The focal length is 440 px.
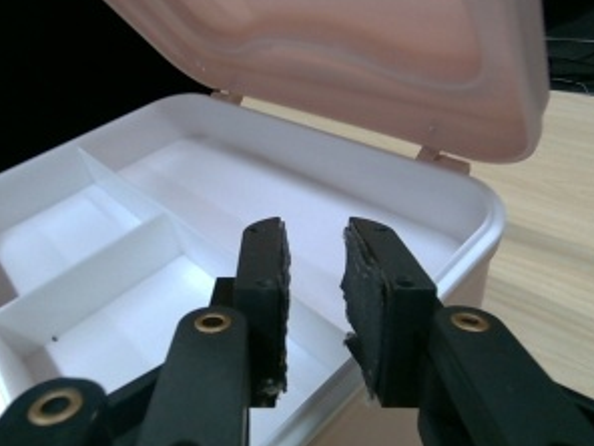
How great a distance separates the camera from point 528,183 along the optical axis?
0.359m

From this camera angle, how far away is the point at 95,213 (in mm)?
230

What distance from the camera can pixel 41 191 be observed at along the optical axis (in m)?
0.238

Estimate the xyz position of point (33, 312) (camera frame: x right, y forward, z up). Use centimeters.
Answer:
(-9.7, 15.4, -3.3)

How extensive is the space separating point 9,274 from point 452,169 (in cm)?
20.4

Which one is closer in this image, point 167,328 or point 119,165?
point 167,328

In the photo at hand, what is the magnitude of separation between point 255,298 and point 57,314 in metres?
0.123

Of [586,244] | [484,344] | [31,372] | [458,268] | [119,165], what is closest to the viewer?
[484,344]

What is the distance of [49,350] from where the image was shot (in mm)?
157

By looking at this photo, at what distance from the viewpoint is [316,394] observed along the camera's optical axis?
86 millimetres

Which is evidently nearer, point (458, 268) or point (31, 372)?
point (458, 268)

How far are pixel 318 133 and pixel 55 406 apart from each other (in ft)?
0.536

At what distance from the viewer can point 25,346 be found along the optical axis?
15.5cm

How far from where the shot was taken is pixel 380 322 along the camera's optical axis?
0.246 ft

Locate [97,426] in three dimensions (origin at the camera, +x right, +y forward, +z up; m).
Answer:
(-0.025, 0.053, -0.026)

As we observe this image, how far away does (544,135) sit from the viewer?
0.410 meters

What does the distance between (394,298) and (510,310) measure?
0.227 m

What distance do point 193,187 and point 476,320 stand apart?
0.610 ft

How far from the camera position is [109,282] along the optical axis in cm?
17.0

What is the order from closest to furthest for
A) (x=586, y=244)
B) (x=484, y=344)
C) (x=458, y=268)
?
1. (x=484, y=344)
2. (x=458, y=268)
3. (x=586, y=244)

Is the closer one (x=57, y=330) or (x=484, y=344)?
(x=484, y=344)

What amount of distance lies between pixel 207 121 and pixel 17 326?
0.513 ft

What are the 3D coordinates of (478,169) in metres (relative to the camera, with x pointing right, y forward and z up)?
(0.156, 0.385, 0.046)
